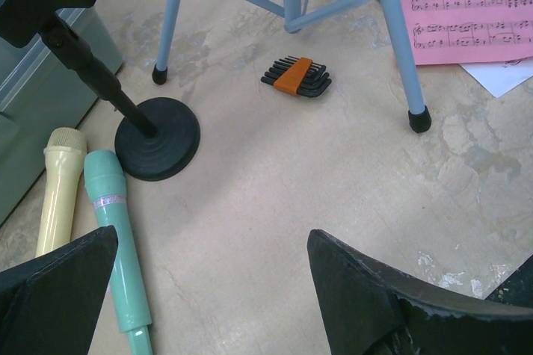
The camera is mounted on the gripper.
Operator: Once the photo is flipped left to right, which side of the frame holds the tan microphone at 66,149, right or left?
A. right
B. left
Robot: A
Operator: When laying out callouts, which side of the teal microphone at 105,182, left or right, is nearer the gripper?
A. left
B. right
Robot: B
